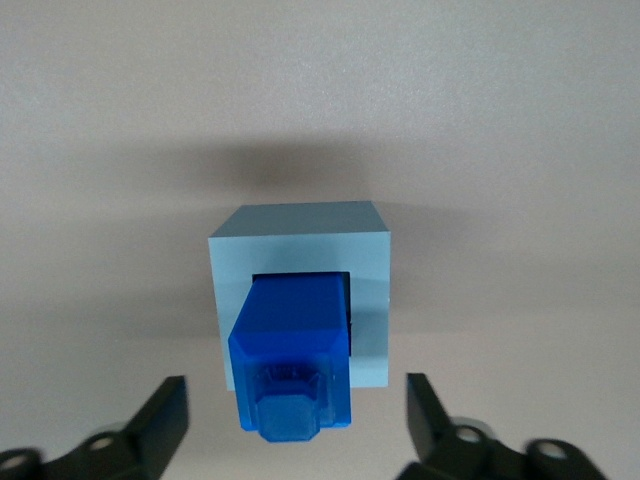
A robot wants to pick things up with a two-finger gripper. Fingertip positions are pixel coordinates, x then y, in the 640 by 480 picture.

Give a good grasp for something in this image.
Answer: [[186, 350], [397, 353]]

